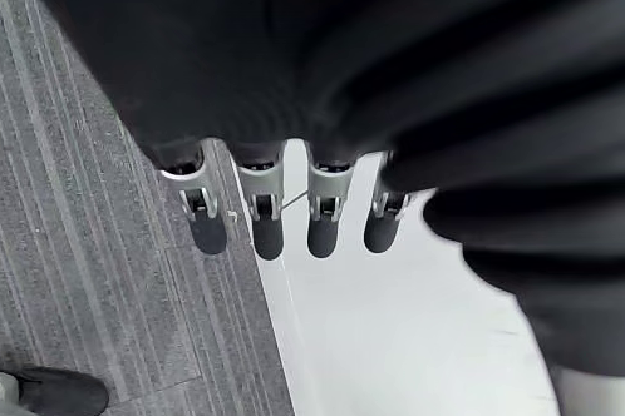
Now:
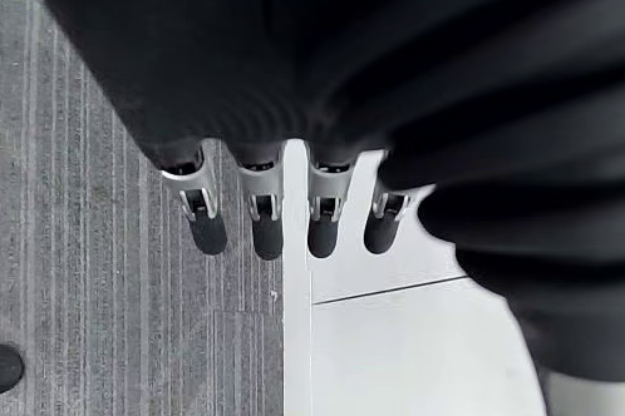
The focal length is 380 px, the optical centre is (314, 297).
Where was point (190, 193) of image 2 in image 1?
on the gripper
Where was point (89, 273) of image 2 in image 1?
[5, 240]
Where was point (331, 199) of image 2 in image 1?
on the gripper
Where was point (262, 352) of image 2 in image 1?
[238, 287]
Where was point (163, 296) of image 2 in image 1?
[102, 248]
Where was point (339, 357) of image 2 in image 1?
[312, 274]
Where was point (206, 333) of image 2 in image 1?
[163, 278]
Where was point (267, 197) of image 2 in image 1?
on the gripper
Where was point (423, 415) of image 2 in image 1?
[403, 319]
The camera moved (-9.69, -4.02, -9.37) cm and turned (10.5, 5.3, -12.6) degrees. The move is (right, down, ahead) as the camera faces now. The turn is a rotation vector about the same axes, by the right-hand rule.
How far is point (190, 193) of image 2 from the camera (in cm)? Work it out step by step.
Same point in image 1: it moves with the camera, so can't triangulate
Depth by eye ≈ 12.7 cm
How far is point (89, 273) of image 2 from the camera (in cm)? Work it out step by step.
Same point in image 1: (5, 240)
Lens distortion: small
Without the rotation = (5, 240) rotated by (-10.5, -5.3, 12.6) degrees = (-34, 234)
Shift in x = -34 − 89 = -123 px
Pixels from centre = -34 − 314 = -348 px
Depth = (focal length × move right − pixels from centre × move ahead) / shift = (380 × (-9.69) − (-348) × (-9.37)) / (-123) = (-3682.2 − 3260.76) / (-123) = -6942.96 / (-123) = 56.4 cm
